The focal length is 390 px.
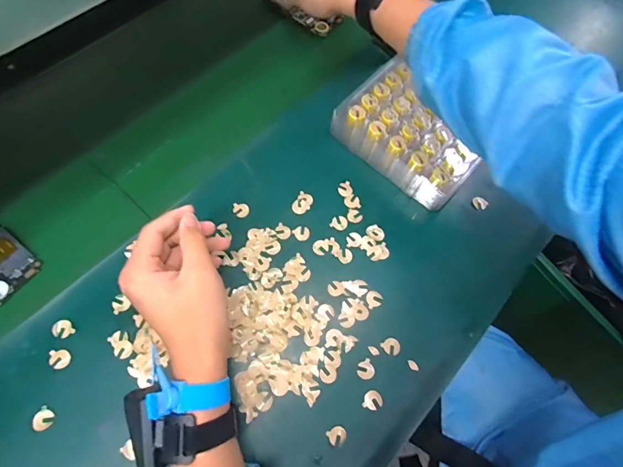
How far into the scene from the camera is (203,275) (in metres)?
0.323

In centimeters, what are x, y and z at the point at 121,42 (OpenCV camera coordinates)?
(-34.5, -34.6, 71.0)

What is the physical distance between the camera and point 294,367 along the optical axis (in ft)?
1.289

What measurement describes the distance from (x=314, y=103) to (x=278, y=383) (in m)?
0.350

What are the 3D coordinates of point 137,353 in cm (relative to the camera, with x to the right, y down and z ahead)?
(-17.1, 11.7, 38.4)

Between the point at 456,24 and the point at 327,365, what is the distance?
342mm

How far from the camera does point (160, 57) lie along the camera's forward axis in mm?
746

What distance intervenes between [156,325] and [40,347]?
0.157 meters

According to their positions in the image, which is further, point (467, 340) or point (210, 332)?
point (467, 340)

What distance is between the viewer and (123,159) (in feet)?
1.636

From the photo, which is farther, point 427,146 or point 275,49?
point 275,49

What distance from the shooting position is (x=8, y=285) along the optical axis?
0.411 metres

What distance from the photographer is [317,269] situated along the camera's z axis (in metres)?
0.439

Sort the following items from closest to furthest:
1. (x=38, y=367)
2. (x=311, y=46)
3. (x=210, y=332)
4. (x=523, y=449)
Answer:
(x=210, y=332), (x=38, y=367), (x=523, y=449), (x=311, y=46)

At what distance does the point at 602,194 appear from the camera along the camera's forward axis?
261mm

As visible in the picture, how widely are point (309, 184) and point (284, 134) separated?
0.080 meters

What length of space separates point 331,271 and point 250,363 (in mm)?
130

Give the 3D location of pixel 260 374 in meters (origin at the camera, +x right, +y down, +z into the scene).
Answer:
(-0.050, 0.139, 0.385)

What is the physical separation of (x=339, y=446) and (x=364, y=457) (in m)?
0.024

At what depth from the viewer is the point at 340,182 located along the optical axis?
485 millimetres

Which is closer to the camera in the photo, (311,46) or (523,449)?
(523,449)

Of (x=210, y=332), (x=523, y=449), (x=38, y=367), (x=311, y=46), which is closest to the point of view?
(x=210, y=332)

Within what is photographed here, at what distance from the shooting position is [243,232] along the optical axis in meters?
0.449
